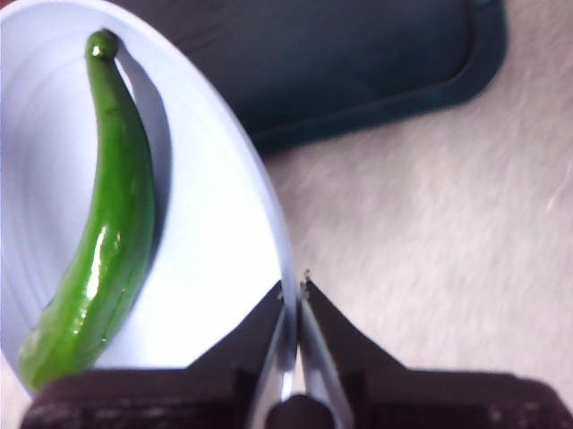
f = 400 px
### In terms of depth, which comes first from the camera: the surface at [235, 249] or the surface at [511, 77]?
The surface at [235, 249].

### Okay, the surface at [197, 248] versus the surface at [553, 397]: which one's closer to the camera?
The surface at [553, 397].

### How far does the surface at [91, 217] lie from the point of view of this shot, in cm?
About 15.9 centimetres.

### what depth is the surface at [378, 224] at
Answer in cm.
About 20.5 centimetres.

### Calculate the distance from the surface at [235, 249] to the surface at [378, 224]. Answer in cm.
About 8.7 centimetres.

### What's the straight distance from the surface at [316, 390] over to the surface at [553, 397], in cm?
About 5.6 centimetres.

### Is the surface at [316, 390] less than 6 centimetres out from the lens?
No.

